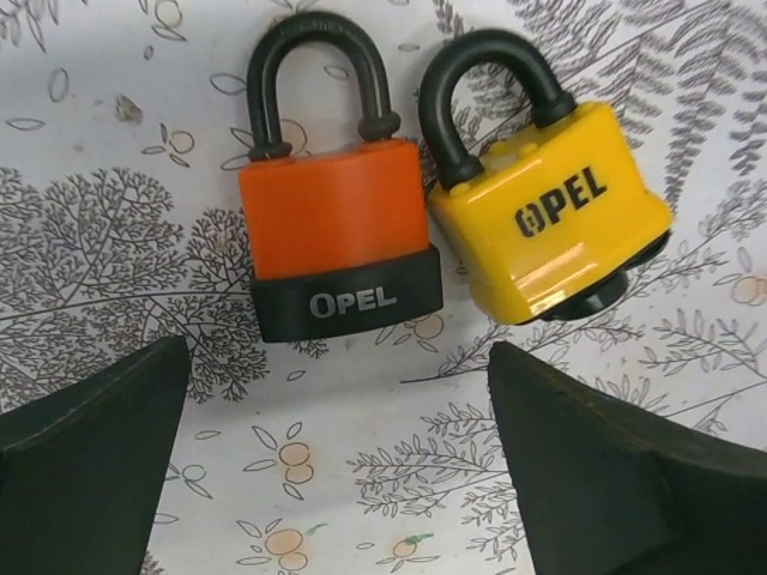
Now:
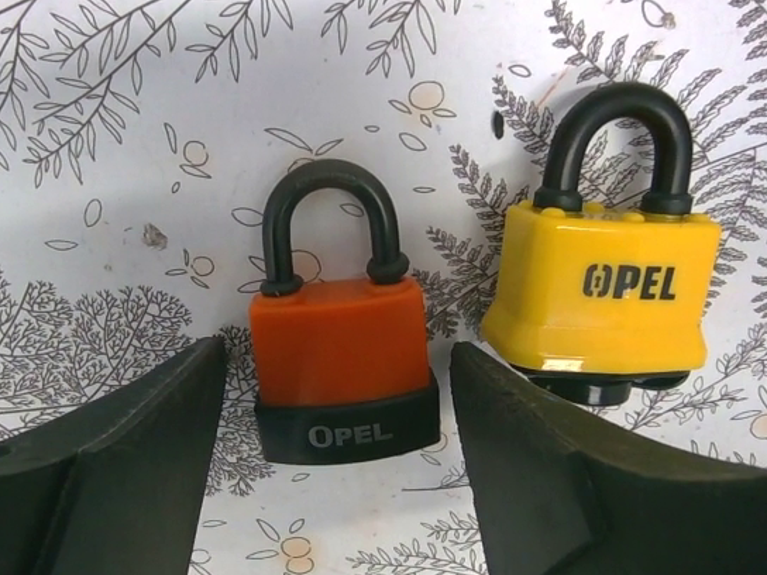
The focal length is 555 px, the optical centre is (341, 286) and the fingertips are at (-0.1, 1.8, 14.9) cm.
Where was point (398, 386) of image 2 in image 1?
[398, 248]
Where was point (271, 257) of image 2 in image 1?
[258, 118]
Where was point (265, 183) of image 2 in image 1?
[245, 46]
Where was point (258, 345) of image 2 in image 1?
[250, 214]
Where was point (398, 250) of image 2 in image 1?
[388, 107]
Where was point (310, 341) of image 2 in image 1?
[304, 204]
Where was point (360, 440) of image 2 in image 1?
[363, 306]
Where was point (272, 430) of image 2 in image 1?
[270, 306]
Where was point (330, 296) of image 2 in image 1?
[321, 157]
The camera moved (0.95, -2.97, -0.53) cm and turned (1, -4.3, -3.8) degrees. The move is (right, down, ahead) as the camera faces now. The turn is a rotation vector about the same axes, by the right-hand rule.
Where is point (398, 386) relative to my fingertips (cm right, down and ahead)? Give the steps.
In image 1: (398, 248)
Lens distortion: small
Without the rotation = (398, 248) rotated by (-1, 4.3, 3.8) degrees = (442, 263)
Parallax in y = 263 - 386 = -123 px
Pixels from centre = 263 - 286 = -23 px
Depth = (focal length × move down - pixels from centre × move ahead) / parallax = (555 × (-2.97) - (-23) × (-0.53)) / (-123) = (-1648.35 - 12.19) / (-123) = -1660.54 / (-123) = 13.5 cm
Right of the camera = (x - centre x) × depth / focal length = (398 - 341) × 13.5 / 555 = 1.4 cm
Down from the camera = (y - centre y) × depth / focal length = (386 - 286) × 13.5 / 555 = 2.4 cm
From the fingertips = (right, down, depth) - fingertips = (1.4, 2.4, 13.5) - (-0.1, 1.8, 14.9) = (1.5, 0.6, -1.4) cm
Between the fingers? yes
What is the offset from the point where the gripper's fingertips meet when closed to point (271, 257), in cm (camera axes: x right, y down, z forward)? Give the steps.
In image 1: (258, 118)
Lens distortion: small
Without the rotation = (258, 118) rotated by (-1, 4.3, 3.8) degrees = (311, 126)
Parallax in y = 126 - 257 = -131 px
Pixels from centre = 126 - 286 = -160 px
Depth = (focal length × move down - pixels from centre × move ahead) / parallax = (555 × (-2.97) - (-160) × (-0.53)) / (-131) = (-1648.35 - 84.8) / (-131) = -1733.15 / (-131) = 13.2 cm
Right of the camera = (x - centre x) × depth / focal length = (271 - 341) × 13.2 / 555 = -1.7 cm
Down from the camera = (y - centre y) × depth / focal length = (257 - 286) × 13.2 / 555 = -0.7 cm
From the fingertips = (right, down, depth) - fingertips = (-1.7, -0.7, 13.2) - (-0.1, 1.8, 14.9) = (-1.6, -2.5, -1.7) cm
Between the fingers? no
